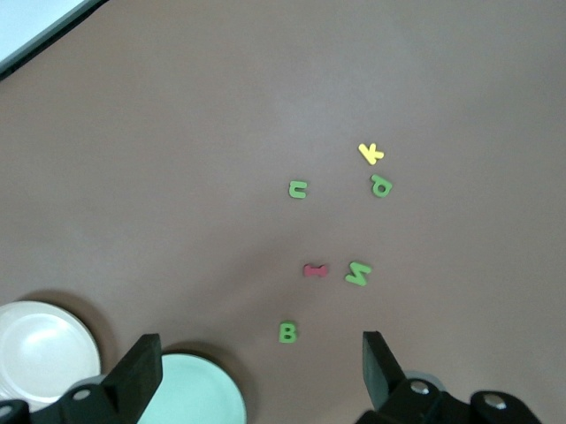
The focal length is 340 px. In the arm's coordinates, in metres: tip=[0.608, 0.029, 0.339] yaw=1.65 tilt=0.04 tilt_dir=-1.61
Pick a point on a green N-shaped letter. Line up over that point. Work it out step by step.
Green N-shaped letter: pixel (358, 268)
Where the gripper would land: (284, 228)
Offset right in the image ≈ 0.110 m
Offset up in the image ≈ -0.060 m
Image right, in the arm's axes = (cos(yaw), sin(yaw)) = (cos(1.65), sin(1.65)) = (-0.079, 0.997)
Image up, in the arm's axes = (-sin(yaw), cos(yaw)) = (-0.997, -0.079)
Move = offset right · image right + offset up · image up = 0.110 · (-0.079, 0.997) + (-0.060) · (-0.997, -0.079) = (0.051, 0.114) m
Goal = tip + move = (0.608, 0.029) + (0.051, 0.114) = (0.659, 0.143) m
Length of the move = √(0.051² + 0.114²) = 0.125 m
Lined up before the move (within 0.02 m)? 0.125 ≥ 0.02, so no
